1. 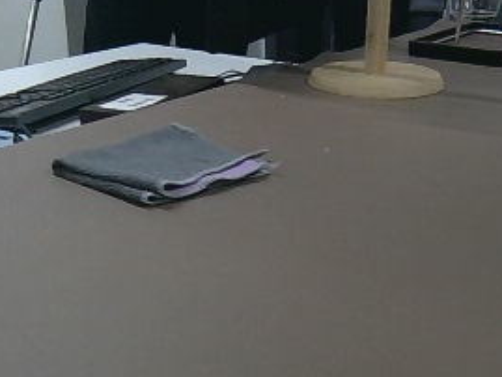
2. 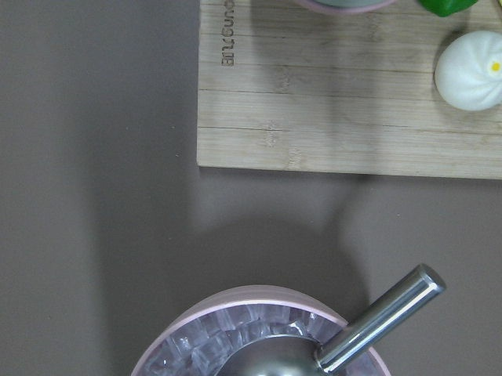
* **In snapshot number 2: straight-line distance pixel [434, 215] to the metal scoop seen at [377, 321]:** 6in
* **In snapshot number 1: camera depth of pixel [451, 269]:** 19in
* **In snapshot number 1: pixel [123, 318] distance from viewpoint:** 16in
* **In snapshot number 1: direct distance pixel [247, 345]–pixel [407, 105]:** 21in
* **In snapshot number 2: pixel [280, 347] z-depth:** 10in
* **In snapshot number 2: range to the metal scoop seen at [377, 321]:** 9in
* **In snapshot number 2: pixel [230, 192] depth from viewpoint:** 13in
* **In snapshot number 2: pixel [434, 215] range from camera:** 13in
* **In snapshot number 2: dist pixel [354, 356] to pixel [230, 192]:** 7in
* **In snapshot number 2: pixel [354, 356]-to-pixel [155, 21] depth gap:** 3in
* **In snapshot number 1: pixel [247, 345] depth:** 15in
